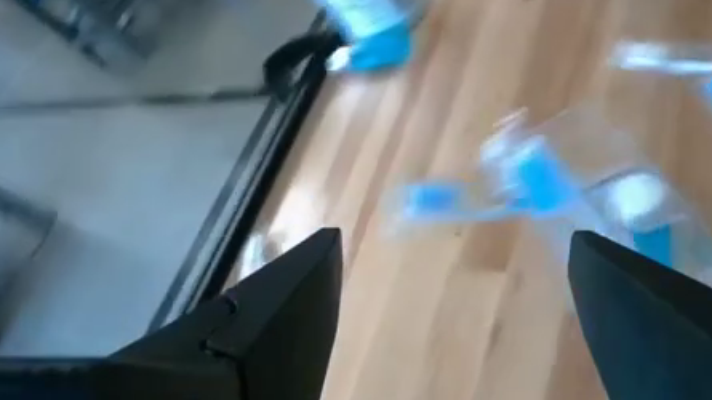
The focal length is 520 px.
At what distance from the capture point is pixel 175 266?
6.707 ft

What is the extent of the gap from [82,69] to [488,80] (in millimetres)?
4072

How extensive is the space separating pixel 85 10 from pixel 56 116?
0.82 meters

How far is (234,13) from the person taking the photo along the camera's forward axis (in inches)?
122.61

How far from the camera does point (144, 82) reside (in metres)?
3.23

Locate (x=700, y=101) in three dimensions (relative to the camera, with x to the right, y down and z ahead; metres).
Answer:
(0.241, -0.069, 0.337)

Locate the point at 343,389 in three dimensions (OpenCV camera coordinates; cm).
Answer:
(-0.8, 13.7, 38.5)

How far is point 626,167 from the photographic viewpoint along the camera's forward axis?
0.35 meters

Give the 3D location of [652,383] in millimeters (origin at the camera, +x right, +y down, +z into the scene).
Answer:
(43, 27, 73)

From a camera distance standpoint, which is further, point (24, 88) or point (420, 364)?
point (24, 88)

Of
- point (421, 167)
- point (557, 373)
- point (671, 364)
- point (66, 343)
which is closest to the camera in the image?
point (671, 364)

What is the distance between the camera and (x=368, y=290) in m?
0.42

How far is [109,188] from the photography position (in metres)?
2.69

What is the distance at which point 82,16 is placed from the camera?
322.0cm

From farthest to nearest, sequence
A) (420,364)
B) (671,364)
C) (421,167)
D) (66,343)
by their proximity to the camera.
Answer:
(66,343) → (421,167) → (420,364) → (671,364)

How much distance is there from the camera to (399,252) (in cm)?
42.1

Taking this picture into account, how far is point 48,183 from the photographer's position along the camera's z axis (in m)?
3.12

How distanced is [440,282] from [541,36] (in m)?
0.25

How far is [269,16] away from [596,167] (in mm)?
2735

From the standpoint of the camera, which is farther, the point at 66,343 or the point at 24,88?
the point at 24,88

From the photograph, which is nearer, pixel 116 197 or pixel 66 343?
pixel 66 343

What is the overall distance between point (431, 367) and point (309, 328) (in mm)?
291

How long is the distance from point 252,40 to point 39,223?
1442 mm
